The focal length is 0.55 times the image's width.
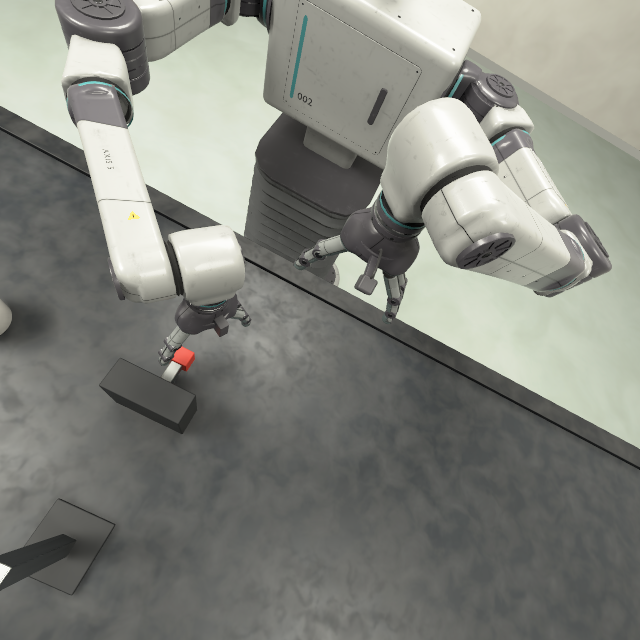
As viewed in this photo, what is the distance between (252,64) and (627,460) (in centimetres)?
289.6

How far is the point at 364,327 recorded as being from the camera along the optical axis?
2.771 feet

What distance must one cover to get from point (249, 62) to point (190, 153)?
0.982m

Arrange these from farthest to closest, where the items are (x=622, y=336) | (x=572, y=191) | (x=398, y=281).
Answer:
(x=572, y=191) > (x=622, y=336) > (x=398, y=281)

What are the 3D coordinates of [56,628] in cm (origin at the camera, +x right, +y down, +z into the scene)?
(-36.7, 42.9, 50.4)

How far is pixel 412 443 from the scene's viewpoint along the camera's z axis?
0.762 metres

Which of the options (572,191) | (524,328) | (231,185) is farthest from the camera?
(572,191)

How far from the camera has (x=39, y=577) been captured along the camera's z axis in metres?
0.514

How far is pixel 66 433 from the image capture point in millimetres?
598

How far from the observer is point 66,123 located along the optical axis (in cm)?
186.8

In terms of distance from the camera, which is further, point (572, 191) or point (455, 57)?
point (572, 191)

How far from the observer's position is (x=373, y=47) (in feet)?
2.055

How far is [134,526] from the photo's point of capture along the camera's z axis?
57.4 centimetres

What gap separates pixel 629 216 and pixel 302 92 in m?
3.547

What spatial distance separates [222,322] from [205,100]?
2248 millimetres

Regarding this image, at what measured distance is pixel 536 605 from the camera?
0.700m

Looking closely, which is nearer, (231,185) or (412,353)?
(412,353)

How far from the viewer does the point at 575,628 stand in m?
0.703

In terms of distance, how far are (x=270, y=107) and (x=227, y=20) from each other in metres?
1.893

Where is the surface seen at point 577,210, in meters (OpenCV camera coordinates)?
(2.049, -0.871, 2.882)

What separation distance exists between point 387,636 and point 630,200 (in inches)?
157.28

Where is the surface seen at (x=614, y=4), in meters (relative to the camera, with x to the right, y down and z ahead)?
(2.372, -2.541, 2.917)

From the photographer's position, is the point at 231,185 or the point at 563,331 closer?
the point at 231,185
